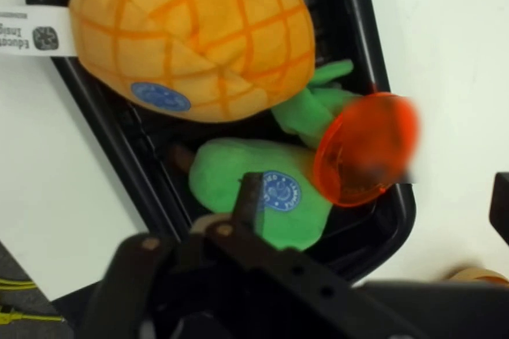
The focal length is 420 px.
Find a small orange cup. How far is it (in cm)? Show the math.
Location: (367, 148)
Edge pixels: (342, 207), (389, 93)
Span in the image = √((389 − 342)² + (207 − 93)²) = 123 px
True span ≈ 6.5 cm
Depth = focal length × true span ÷ span in the image = 420 × 6.5 ÷ 123 = 22.2 cm
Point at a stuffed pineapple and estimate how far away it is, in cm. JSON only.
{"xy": [199, 21], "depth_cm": 13.8}
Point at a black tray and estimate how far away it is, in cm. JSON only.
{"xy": [363, 16], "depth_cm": 20.8}
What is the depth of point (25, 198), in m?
0.23
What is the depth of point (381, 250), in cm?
27.7
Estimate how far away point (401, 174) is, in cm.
25.0
